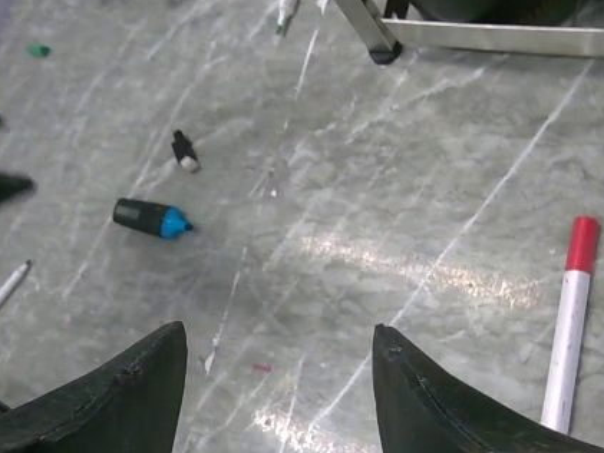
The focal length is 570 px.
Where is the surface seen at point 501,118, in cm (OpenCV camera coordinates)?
(12.4, -6.7, 35.6)

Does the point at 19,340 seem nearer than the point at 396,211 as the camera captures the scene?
No

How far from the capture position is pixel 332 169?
41.1 centimetres

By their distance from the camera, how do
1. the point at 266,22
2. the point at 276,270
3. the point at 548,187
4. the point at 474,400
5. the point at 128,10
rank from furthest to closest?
the point at 128,10
the point at 266,22
the point at 276,270
the point at 548,187
the point at 474,400

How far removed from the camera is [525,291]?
318 mm

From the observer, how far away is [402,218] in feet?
1.216

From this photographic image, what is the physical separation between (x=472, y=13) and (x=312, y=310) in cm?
20.8

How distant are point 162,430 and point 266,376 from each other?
277mm

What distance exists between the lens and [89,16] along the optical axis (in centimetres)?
63.8

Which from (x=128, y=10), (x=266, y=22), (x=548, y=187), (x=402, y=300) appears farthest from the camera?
(x=128, y=10)

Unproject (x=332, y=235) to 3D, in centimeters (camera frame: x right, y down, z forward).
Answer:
(2.1, 0.7, 39.5)

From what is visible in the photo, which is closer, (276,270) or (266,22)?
(276,270)

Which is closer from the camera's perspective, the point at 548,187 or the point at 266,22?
the point at 548,187

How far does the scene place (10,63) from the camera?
707 millimetres

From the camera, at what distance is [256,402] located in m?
0.389

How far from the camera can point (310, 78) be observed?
445 mm

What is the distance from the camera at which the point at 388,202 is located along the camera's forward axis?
0.380 m

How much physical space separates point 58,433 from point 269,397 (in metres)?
0.324

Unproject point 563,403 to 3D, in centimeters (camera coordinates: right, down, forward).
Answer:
(13.5, 9.1, 28.4)

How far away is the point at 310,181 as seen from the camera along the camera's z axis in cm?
41.8

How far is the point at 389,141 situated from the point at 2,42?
23.15 inches

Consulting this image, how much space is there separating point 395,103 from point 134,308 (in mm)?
271

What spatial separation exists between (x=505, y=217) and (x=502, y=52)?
10.7 centimetres
